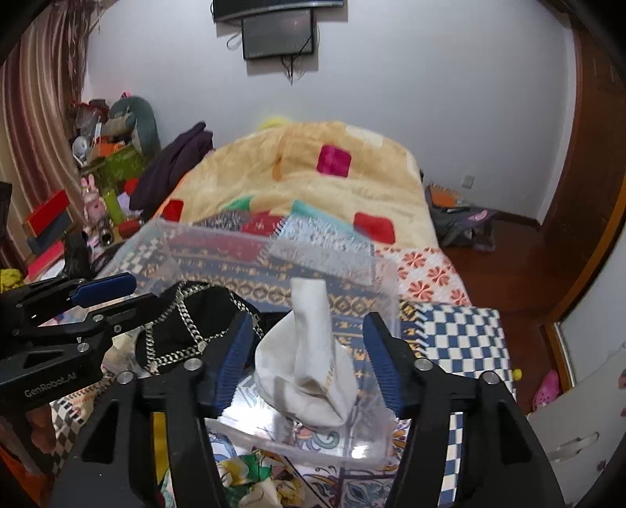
Query: How far into the scene is point column 294, row 82, counting from the camera?
(1) 0.508 metres
(2) 1.106 metres
Result: 2
Query: How far into the scene is point column 232, row 297, counting from the camera?
(1) 0.337 metres
(2) 0.116 metres
(3) 0.198 metres
(4) 0.574 metres
Result: 3
Query: How far into the scene is point column 202, row 77, counting from the camera?
(1) 4.201 metres
(2) 2.141 metres
(3) 1.091 metres
Result: 3
Query: How far into the scene is point column 403, row 84, counting from the camera?
(1) 0.556 metres
(2) 0.305 metres
(3) 1.013 metres
(4) 0.167 metres
Result: 3
Query: How far into the scene is point column 120, row 179, counting from the camera?
(1) 1.161 metres
(2) 0.649 metres
(3) 2.076 metres
Result: 1
Query: How far into the scene is point column 233, row 188, counting from the camera?
(1) 0.598 metres
(2) 0.239 metres
(3) 0.152 metres
(4) 0.378 metres
Result: 1
